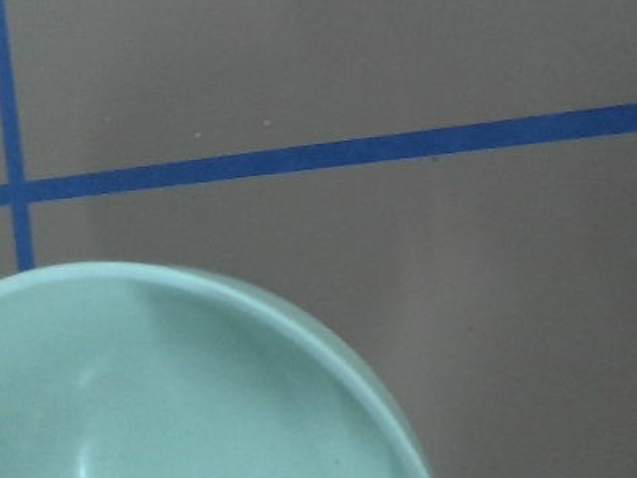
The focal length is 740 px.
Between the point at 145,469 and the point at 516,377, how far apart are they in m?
0.138

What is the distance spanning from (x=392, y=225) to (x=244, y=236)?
0.064 metres

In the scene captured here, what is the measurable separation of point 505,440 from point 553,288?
60mm

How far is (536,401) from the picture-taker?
27.1 centimetres

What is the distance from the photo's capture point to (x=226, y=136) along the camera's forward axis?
310 mm

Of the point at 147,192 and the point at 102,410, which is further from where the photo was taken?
the point at 147,192

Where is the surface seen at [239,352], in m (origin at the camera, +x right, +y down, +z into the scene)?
(-0.020, 0.028, 0.193)

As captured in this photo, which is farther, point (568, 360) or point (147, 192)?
point (147, 192)

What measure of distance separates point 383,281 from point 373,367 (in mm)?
34

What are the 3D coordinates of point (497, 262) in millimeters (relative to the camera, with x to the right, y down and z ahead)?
(66, 9, 271)

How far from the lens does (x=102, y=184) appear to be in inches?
13.25

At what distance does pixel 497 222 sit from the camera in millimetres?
270

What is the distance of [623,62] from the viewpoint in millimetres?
248

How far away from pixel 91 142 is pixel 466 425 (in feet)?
0.657

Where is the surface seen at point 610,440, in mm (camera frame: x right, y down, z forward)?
(103, 71, 262)

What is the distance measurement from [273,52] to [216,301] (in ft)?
0.475

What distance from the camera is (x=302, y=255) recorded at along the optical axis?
0.991ft

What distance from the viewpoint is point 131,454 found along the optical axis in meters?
0.198

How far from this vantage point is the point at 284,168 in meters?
0.302

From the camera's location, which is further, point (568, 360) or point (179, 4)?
point (179, 4)

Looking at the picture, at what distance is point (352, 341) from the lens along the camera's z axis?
0.297m

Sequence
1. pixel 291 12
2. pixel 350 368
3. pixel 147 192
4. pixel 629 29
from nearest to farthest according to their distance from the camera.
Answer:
pixel 350 368
pixel 629 29
pixel 291 12
pixel 147 192

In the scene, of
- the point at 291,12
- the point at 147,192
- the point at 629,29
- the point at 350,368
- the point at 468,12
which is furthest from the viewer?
the point at 147,192
